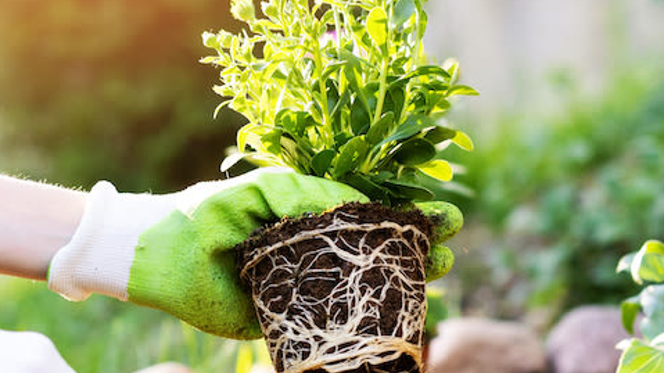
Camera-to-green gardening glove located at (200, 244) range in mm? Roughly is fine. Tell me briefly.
Maybe 1115 mm.

